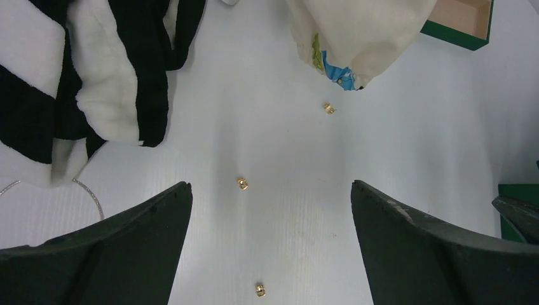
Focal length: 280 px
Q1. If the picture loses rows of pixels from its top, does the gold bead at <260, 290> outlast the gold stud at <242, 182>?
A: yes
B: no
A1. A

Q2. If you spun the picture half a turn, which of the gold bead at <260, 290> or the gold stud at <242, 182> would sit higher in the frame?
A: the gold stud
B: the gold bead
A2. B

